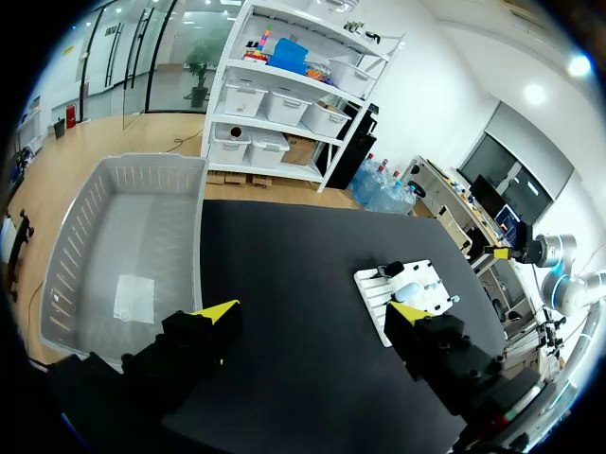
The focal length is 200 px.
<question>The spot at pixel (450,198) and the spot at pixel (363,96): which is further from the camera?</question>
<answer>The spot at pixel (450,198).</answer>
<question>The spot at pixel (434,267) and the spot at pixel (308,175): which is further from the camera?</question>
<answer>The spot at pixel (308,175).</answer>
<question>The spot at pixel (249,351) and the spot at pixel (420,291): which is further from the camera?</question>
<answer>The spot at pixel (420,291).</answer>
